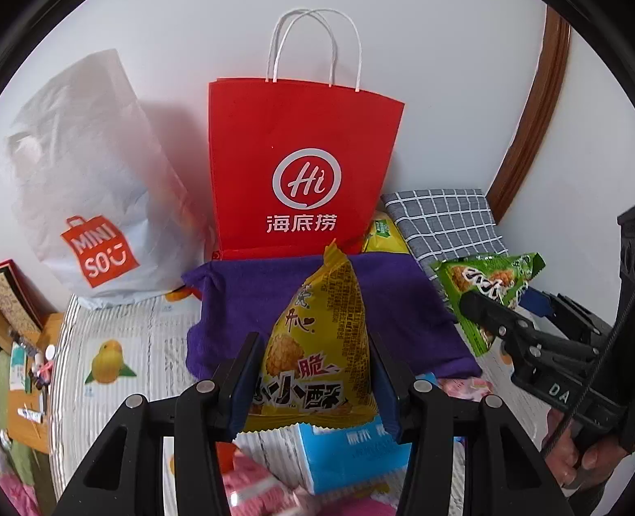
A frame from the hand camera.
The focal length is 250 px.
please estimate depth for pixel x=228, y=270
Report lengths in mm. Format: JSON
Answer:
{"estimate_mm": 335}
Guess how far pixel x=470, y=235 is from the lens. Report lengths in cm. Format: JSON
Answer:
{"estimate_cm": 49.1}
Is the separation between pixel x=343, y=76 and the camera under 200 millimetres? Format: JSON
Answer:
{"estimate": false}
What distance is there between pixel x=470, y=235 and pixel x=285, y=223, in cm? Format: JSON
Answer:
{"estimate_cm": 42.0}
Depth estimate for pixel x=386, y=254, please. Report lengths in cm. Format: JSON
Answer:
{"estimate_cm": 40.6}
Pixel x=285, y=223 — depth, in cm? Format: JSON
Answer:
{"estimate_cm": 33.2}
